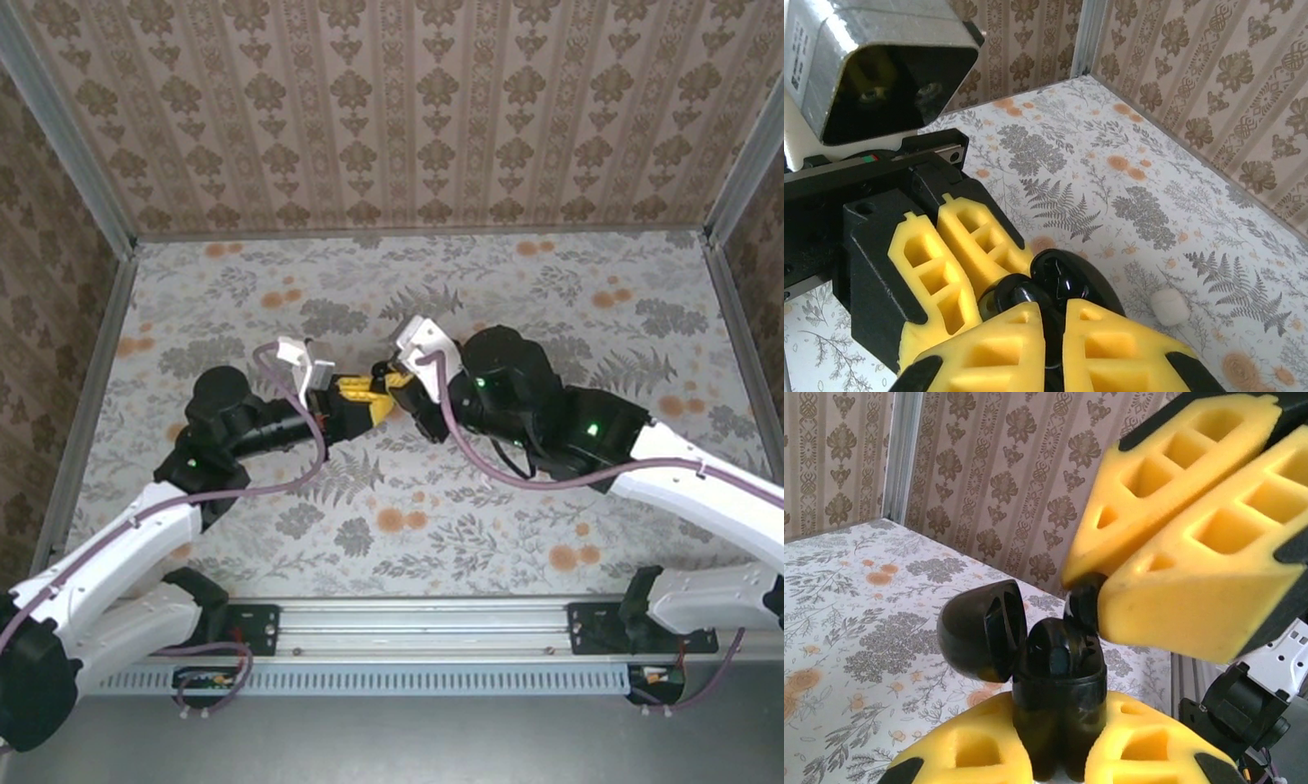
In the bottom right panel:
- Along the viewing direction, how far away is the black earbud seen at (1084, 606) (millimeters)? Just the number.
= 80
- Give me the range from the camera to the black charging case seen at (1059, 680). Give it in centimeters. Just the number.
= 6.6
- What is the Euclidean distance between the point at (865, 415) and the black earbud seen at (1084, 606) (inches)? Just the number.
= 31.3
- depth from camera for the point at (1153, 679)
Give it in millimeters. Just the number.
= 603
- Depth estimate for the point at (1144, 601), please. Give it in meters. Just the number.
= 0.073
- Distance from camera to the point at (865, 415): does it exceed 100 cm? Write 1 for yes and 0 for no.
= 0
